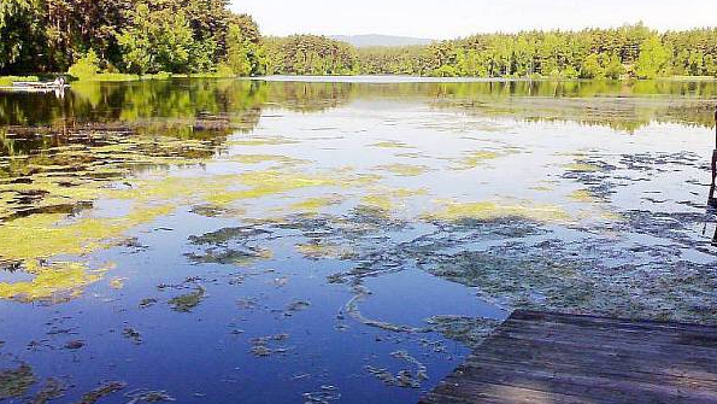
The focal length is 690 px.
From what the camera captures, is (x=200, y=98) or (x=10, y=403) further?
(x=200, y=98)

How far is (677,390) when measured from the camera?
391 cm

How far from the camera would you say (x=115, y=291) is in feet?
23.1

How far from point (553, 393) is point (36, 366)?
385 centimetres

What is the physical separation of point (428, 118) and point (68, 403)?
978 inches

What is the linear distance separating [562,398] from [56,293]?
5.20 meters

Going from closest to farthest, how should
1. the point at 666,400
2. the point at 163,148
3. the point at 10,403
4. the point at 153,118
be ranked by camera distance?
the point at 666,400
the point at 10,403
the point at 163,148
the point at 153,118

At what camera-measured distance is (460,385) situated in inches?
160

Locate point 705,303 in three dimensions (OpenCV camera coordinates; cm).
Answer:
(336, 98, 673)

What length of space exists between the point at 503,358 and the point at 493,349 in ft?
0.62

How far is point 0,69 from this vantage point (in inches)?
2243

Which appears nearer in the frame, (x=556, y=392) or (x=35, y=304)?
(x=556, y=392)

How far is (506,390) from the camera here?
13.0ft

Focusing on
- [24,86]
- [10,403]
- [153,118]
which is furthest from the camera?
[24,86]

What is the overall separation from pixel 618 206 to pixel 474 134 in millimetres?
11329

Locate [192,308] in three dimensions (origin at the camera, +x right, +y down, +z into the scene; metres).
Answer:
(-1.59, 1.01, 6.62)

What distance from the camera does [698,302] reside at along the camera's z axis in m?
6.75

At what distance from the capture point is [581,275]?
7.63m

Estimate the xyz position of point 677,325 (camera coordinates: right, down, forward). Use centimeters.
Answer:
(236, 91, 513)

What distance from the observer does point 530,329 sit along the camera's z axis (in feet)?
16.6

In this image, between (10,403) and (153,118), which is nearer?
(10,403)

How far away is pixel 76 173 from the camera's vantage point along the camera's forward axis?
13.8 m

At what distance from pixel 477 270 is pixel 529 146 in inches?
481
